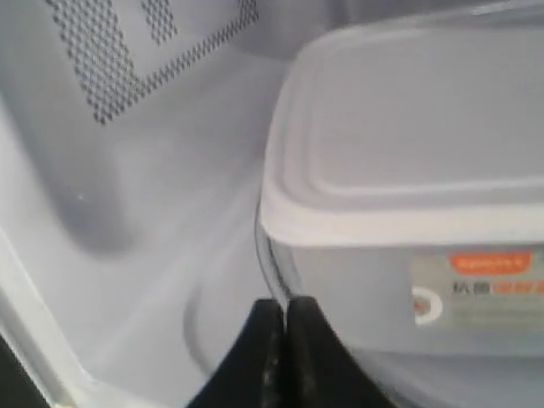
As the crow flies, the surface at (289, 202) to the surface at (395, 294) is 4.0 cm.
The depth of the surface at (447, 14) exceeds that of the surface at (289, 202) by 7.8 cm.
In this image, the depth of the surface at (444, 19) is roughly 22.8 cm.
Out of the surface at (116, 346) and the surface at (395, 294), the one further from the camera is the surface at (116, 346).
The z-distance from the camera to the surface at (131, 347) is 21.4 cm.
